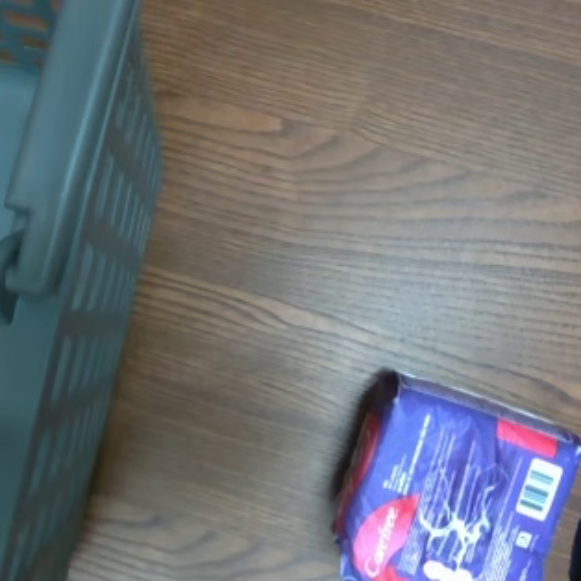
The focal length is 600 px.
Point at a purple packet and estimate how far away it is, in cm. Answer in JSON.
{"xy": [461, 472], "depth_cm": 34.7}
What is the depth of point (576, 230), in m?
0.407
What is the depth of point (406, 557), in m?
0.346
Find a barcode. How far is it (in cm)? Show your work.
Location: (544, 474)
Opposite edges: (530, 517), (548, 462)
Apparent size = √((548 − 530)² + (517 − 462)²) = 58 px
Actual size ≈ 3.3 cm
Depth = focal length × actual size / apparent size = 600 × 3.3 / 58 = 34.1 cm
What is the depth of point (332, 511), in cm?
40.7
